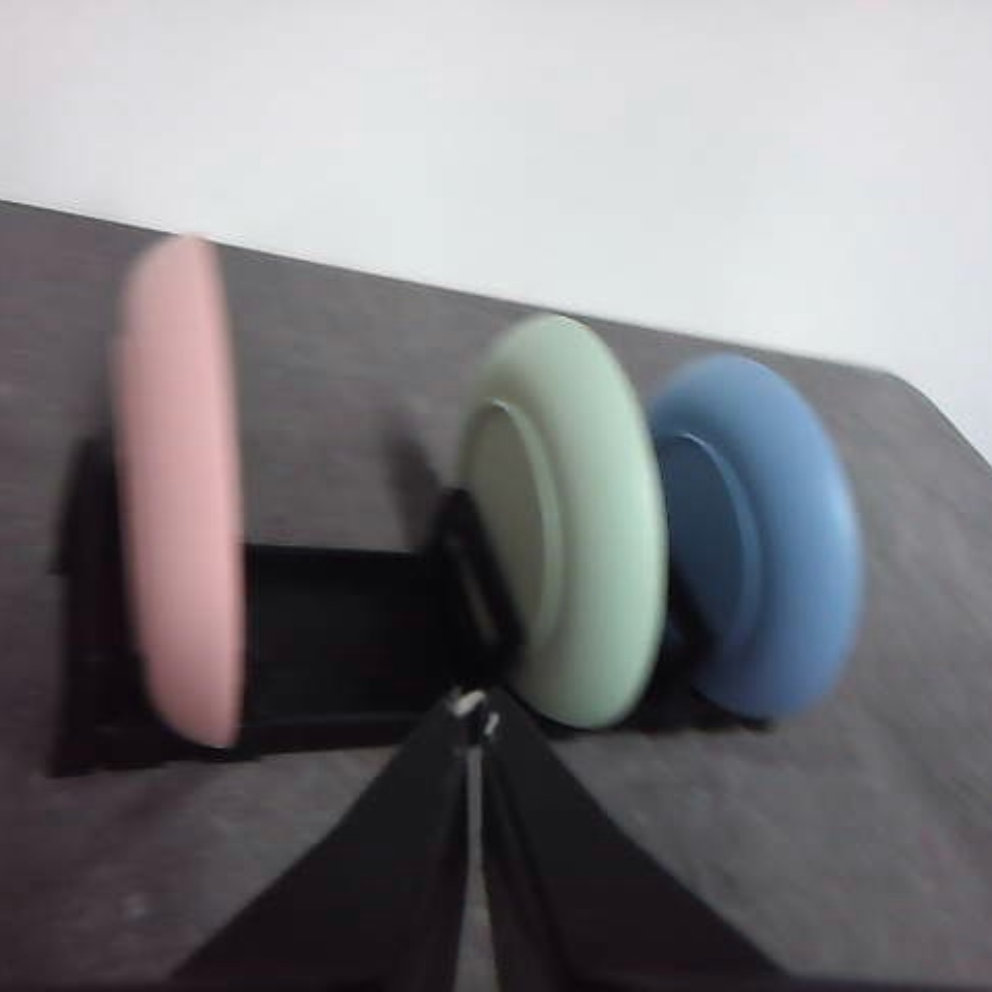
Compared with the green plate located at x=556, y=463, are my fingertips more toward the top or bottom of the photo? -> bottom
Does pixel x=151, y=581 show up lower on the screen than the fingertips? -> no
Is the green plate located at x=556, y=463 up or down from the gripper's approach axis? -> down
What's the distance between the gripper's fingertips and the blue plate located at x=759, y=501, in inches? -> 13.2
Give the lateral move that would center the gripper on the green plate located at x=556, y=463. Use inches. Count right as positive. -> 1.3
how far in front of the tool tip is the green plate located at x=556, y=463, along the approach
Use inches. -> 10.2
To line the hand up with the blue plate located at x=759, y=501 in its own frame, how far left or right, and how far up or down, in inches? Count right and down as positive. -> 5.1, 3.2
